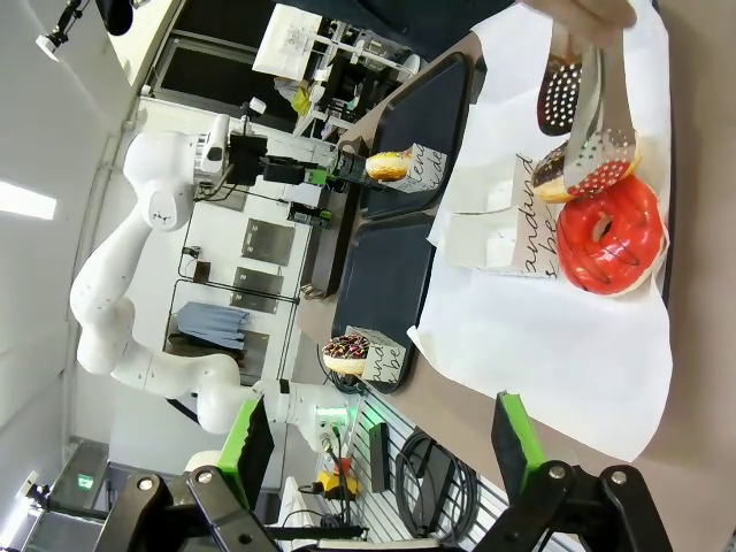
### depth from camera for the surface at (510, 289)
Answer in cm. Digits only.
38.3

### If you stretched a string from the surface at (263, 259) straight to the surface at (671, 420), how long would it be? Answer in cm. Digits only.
363.8

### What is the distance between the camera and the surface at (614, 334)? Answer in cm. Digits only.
26.1

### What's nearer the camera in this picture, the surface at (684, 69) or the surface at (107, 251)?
surface at (684, 69)

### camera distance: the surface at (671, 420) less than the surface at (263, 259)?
yes

